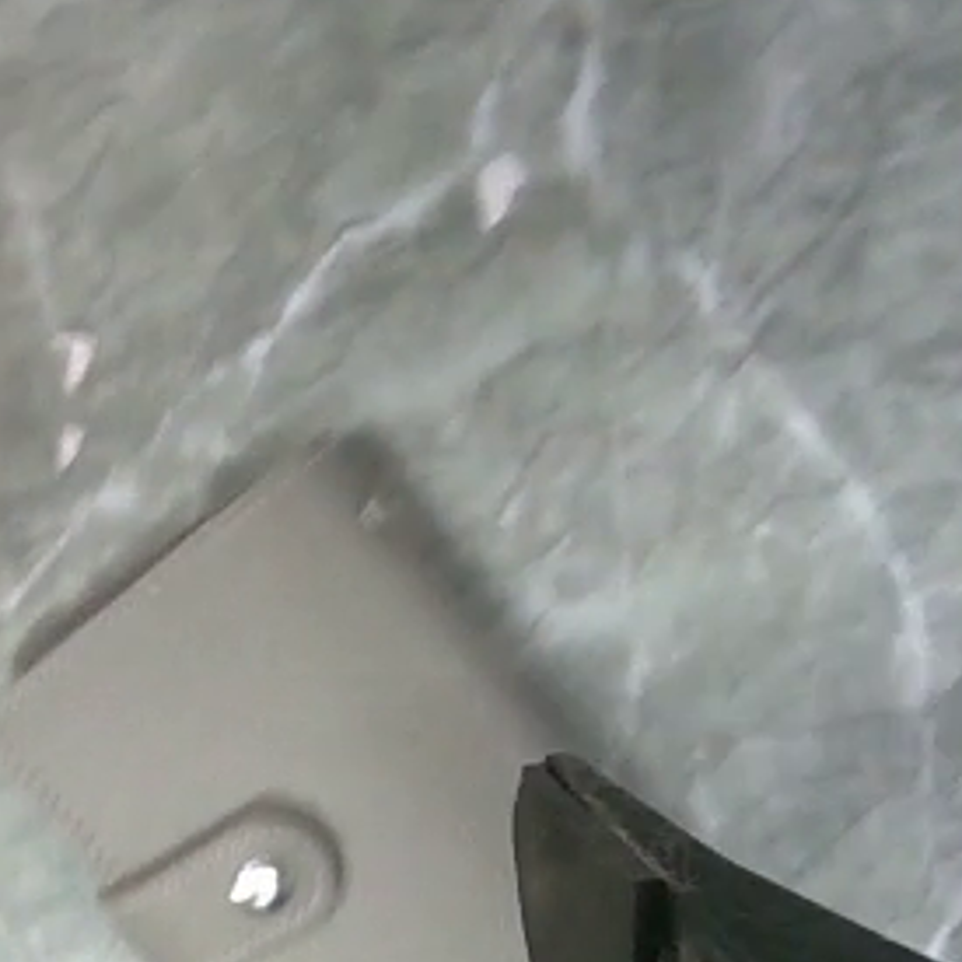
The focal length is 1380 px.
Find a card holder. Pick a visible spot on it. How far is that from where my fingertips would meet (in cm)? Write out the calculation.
Where the fingertips would meet: at (249, 765), depth ≈ 14.9 cm
Card holder: at (278, 743), depth ≈ 24.8 cm
Ahead = object depth - fingertip depth = 24.8 - 14.9 = 9.9 cm
Right of the fingertips ≈ 0.3 cm
Down from the fingertips ≈ 0.7 cm
Straight-line distance = sqrt(ahead^2 + right^2 + down^2) = sqrt(9.9^2 + 0.3^2 + 0.7^2) = 9.9 cm
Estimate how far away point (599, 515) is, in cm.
23.4
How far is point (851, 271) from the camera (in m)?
0.221
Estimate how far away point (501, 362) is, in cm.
23.2
